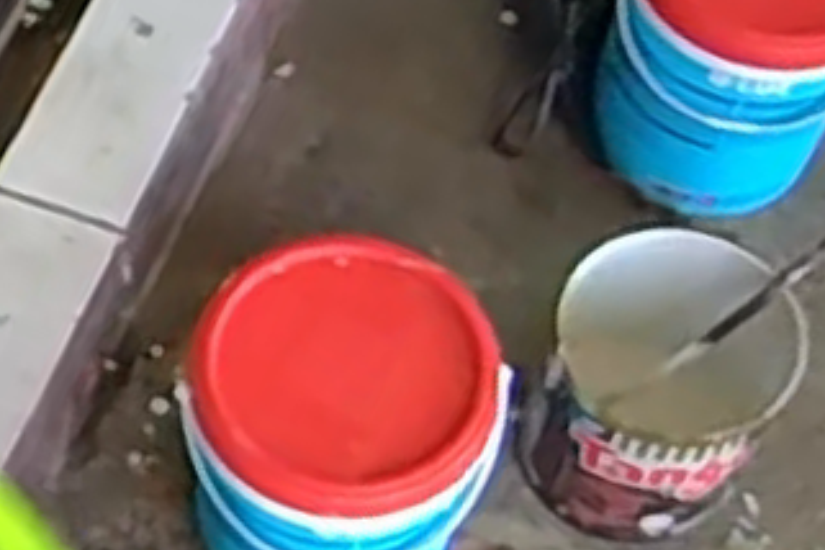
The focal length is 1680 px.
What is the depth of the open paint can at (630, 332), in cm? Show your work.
Edges: (714, 233), (616, 540)
True size ≈ 20.8 cm
Size in the image = √((714 - 616)² + (540 - 233)²) = 322 px
Depth = focal length · true size / size in the image = 1680 · 20.8 / 322 = 108.5 cm
